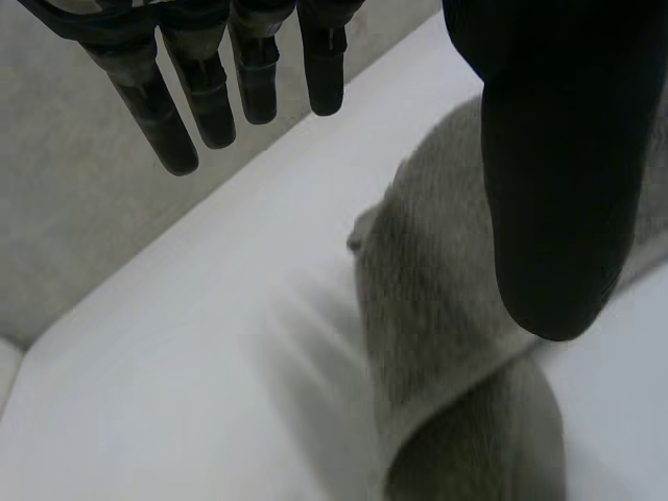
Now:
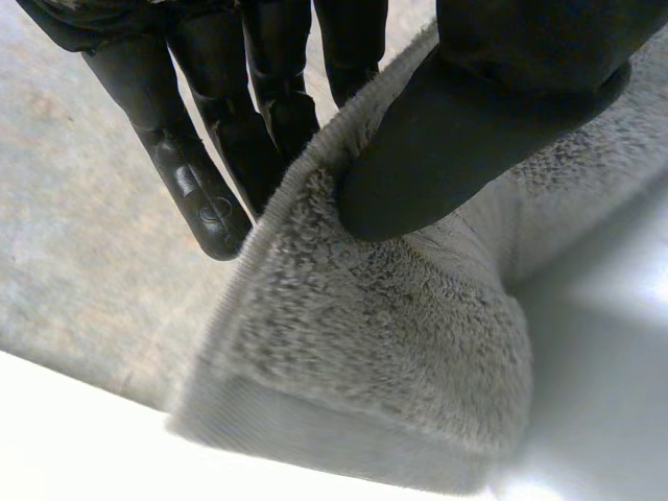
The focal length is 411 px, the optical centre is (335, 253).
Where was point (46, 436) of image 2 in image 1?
out of view
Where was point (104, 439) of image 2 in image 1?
out of view
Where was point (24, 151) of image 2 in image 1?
out of view
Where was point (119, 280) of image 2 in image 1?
out of view
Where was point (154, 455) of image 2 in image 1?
out of view
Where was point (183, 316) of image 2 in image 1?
[39, 235]
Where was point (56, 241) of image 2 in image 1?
out of view
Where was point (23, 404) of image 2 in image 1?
out of view
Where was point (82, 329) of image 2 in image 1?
out of view
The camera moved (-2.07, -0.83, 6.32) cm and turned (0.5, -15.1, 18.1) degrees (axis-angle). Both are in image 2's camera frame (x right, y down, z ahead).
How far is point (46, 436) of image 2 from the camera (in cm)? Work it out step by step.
In image 1: out of view, so can't triangulate
Estimated depth ≈ 46.1 cm
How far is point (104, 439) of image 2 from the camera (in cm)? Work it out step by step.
In image 1: out of view, so can't triangulate
Estimated depth ≈ 50.5 cm
